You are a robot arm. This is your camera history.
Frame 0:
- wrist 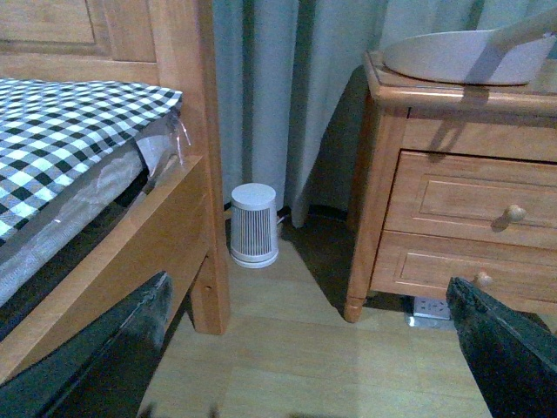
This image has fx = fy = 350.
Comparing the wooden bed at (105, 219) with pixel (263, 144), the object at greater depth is pixel (263, 144).
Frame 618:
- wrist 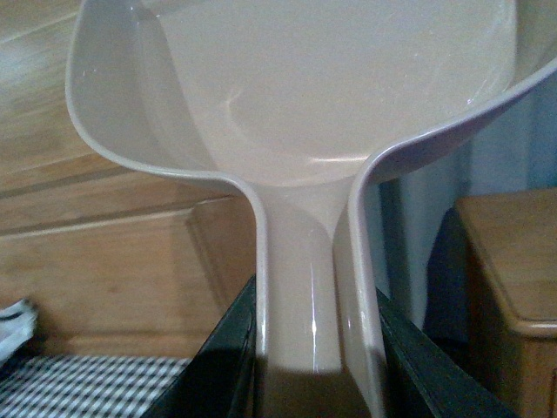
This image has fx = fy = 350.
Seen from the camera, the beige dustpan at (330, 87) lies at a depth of 17.7 cm.
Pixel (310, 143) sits 17.6 cm from the camera.
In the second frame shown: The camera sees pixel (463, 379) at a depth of 6.5 cm.
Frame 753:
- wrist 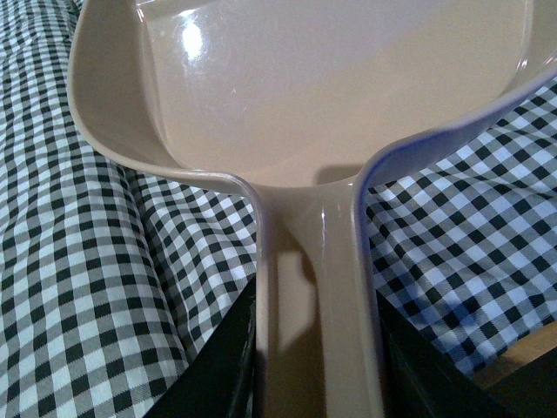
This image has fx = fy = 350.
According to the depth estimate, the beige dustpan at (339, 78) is 17.8 cm from the camera.
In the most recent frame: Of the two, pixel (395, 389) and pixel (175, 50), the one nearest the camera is pixel (395, 389).
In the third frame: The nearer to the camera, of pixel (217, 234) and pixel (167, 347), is pixel (167, 347).
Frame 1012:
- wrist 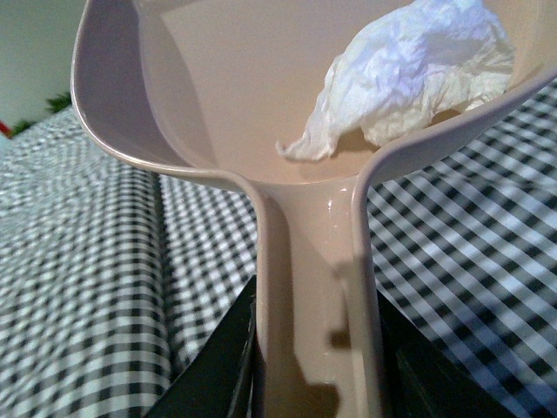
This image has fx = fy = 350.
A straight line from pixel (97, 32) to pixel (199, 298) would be 28.3 cm long.
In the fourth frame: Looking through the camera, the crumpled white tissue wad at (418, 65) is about 12.8 cm away.
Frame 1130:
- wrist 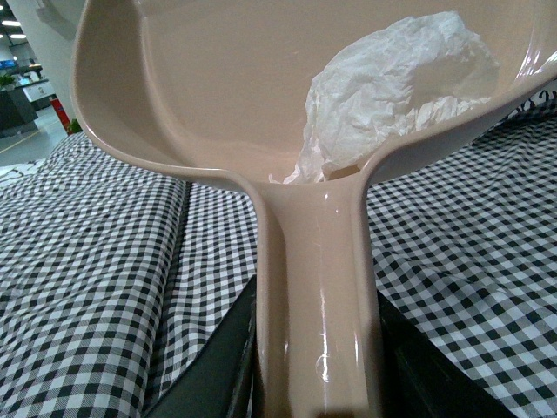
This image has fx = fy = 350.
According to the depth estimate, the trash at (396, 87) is 12.1 cm from the camera.
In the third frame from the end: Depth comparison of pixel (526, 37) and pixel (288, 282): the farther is pixel (526, 37).
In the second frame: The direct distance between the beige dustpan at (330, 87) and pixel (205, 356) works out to 14.9 cm.
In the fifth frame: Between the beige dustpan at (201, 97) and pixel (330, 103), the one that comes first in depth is pixel (330, 103).
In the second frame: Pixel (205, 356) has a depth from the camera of 6.9 cm.
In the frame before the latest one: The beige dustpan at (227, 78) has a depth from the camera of 19.6 cm.
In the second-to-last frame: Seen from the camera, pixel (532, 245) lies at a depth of 26.7 cm.
